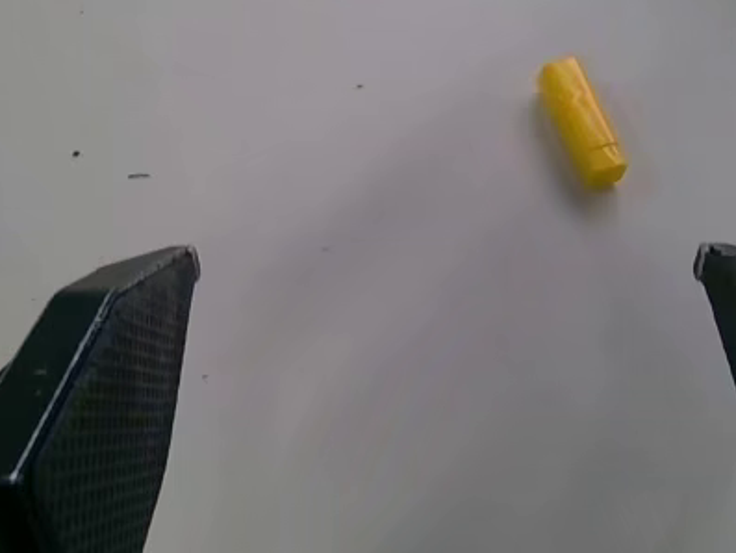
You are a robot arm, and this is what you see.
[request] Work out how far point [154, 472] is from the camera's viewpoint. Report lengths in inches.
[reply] 3.2
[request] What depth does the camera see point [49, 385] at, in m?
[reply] 0.064
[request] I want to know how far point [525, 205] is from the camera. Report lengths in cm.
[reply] 17.7
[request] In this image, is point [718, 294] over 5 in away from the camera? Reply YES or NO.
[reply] NO
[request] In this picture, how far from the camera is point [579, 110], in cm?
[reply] 17.8
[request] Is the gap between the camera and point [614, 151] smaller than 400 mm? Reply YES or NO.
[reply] YES
